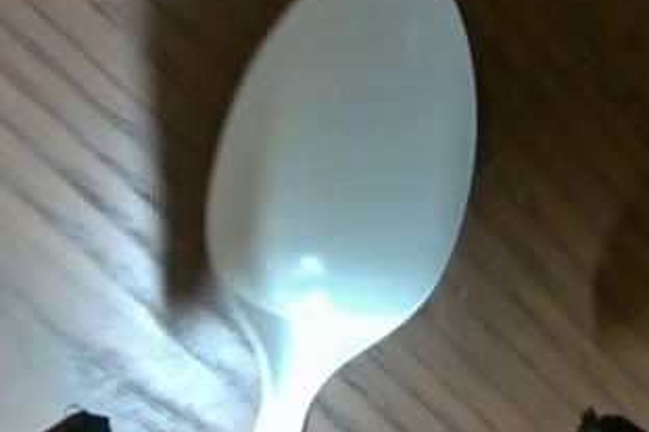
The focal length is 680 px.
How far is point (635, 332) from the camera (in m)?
0.111
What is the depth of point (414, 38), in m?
0.095
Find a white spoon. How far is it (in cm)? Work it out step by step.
Pixel: (341, 178)
Edges: (207, 247), (430, 292)
Apparent span = sqrt((430 - 207)**2 + (292 - 247)**2) = 227 px
True span ~ 3.6 cm
Distance = focal length * true span / apparent span = 680 * 3.6 / 227 = 10.8 cm
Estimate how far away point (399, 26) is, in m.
0.095
